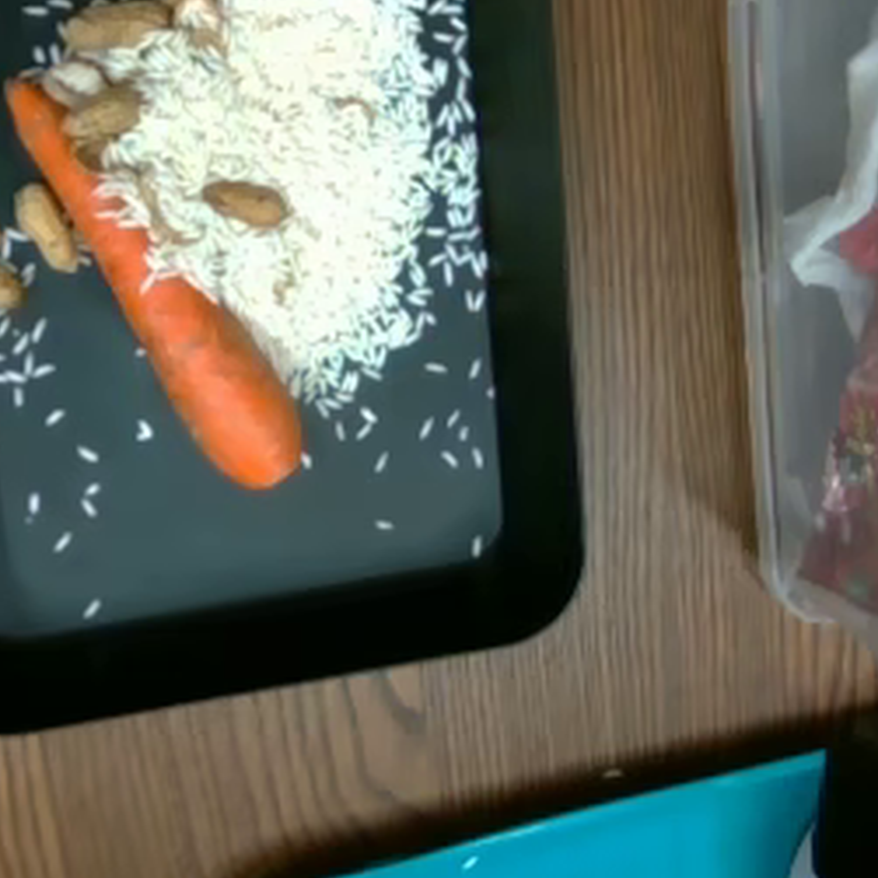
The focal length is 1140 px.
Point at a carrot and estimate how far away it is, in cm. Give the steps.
Pixel: (229, 397)
Edge pixels: (11, 82), (284, 476)
Span in the image = √((284 - 11)² + (476 - 82)²) = 479 px
Physical span ≈ 12.9 cm
Distance = focal length · physical span / span in the image = 1140 · 12.9 / 479 = 30.7 cm
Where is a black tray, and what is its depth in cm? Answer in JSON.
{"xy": [222, 589], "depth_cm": 34.5}
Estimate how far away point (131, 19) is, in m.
0.298
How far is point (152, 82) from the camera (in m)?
0.298
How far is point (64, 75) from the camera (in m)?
0.297
